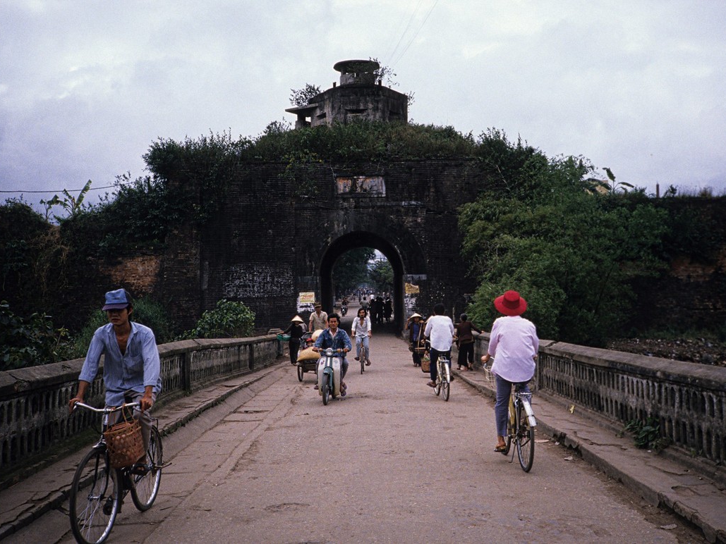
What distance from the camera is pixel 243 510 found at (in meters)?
4.96

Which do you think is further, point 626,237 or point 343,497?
point 626,237

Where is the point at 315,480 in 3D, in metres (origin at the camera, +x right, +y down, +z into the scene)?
(-0.43, 1.87, 5.80)

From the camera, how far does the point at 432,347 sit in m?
11.5

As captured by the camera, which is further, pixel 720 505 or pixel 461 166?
pixel 461 166

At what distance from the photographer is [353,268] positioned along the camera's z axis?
6532cm

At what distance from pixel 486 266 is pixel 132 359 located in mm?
19072

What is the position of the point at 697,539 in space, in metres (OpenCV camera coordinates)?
(2.18, 1.74, 4.20)

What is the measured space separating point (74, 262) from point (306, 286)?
871cm

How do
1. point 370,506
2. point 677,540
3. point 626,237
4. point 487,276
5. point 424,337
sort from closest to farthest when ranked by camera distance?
1. point 677,540
2. point 370,506
3. point 424,337
4. point 487,276
5. point 626,237

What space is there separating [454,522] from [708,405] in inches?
97.7

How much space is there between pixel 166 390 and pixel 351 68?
26404 mm

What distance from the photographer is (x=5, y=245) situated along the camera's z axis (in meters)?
23.5

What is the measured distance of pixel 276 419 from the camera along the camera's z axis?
368 inches

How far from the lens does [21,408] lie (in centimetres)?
549

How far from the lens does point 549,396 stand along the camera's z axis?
10195 millimetres

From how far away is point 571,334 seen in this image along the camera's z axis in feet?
62.1

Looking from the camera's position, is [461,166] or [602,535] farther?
[461,166]

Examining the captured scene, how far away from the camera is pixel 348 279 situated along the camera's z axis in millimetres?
66702

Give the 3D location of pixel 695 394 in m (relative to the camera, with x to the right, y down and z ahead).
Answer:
(2.89, 1.06, 5.61)

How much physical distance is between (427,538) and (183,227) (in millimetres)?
21974

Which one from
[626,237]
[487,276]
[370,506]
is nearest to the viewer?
[370,506]

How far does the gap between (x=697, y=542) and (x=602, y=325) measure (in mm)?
16109
